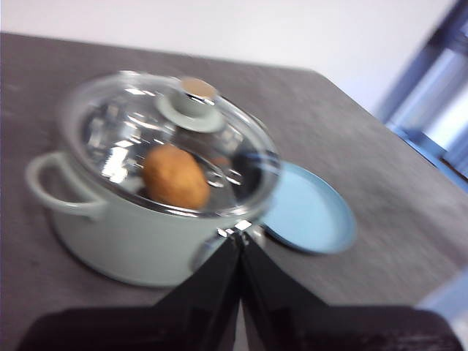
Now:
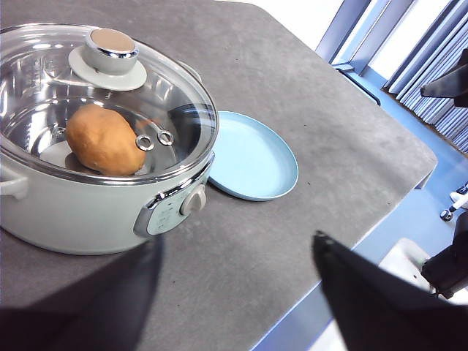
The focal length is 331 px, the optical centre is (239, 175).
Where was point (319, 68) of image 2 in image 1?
[378, 131]
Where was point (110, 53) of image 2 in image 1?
[196, 99]
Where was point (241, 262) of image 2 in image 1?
hidden
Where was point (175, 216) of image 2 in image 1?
hidden
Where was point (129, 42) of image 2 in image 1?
[209, 92]
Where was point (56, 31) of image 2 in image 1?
[148, 80]
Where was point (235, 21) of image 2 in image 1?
[296, 84]
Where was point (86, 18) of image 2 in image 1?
[165, 75]
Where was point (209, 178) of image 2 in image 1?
[263, 224]
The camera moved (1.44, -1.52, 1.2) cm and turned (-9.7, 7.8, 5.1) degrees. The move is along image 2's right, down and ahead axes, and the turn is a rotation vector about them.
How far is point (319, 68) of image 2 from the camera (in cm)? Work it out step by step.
In image 1: (378, 131)
Lens distortion: small
Without the rotation = (378, 131) rotated by (9.7, -7.8, -5.1) degrees = (325, 65)
Disparity in x = 325 - 319 = 6 px, too small to triangulate
Estimated depth ≈ 99.2 cm
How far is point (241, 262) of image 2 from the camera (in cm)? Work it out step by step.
In image 1: hidden, so can't triangulate
Estimated depth ≈ 43.1 cm
